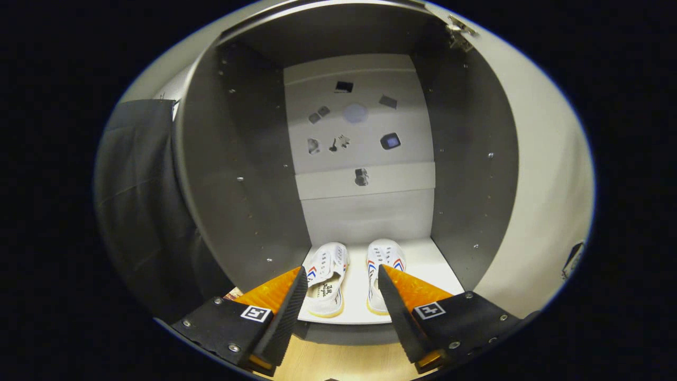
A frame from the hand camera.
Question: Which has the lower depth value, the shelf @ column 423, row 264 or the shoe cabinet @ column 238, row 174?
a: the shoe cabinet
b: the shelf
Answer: a: the shoe cabinet

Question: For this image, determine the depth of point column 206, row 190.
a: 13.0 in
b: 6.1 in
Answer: b: 6.1 in

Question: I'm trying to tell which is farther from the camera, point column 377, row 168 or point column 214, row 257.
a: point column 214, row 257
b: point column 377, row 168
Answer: b: point column 377, row 168

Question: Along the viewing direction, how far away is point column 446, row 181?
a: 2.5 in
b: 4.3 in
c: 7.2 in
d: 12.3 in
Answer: d: 12.3 in

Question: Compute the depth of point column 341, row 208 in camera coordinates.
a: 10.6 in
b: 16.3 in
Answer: b: 16.3 in

